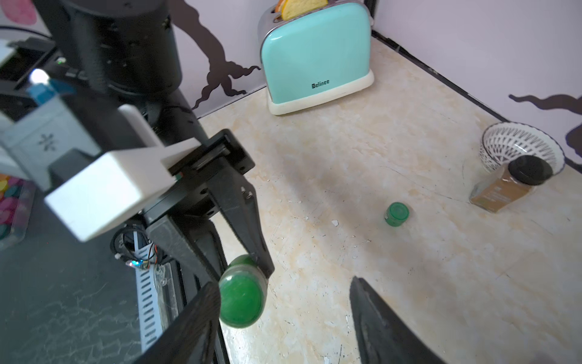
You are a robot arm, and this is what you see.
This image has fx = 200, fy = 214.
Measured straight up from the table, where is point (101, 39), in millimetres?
348 mm
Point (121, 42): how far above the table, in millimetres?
344 mm
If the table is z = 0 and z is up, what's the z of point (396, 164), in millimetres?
0 mm
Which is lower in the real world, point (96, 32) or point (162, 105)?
Point (162, 105)
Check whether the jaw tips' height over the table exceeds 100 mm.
Yes
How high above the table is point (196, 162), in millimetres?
283 mm
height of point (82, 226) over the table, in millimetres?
337 mm
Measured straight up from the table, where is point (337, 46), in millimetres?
140 mm
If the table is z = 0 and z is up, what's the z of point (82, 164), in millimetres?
349 mm
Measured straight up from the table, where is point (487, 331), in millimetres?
0 mm
